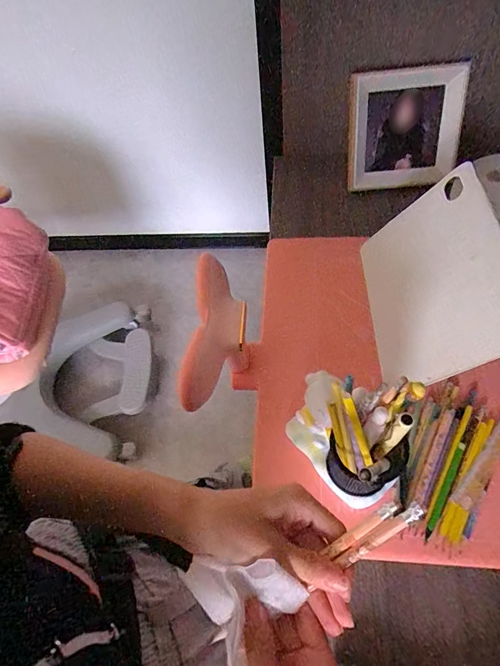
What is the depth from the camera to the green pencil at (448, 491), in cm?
43.5
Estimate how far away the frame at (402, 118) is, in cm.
67.4
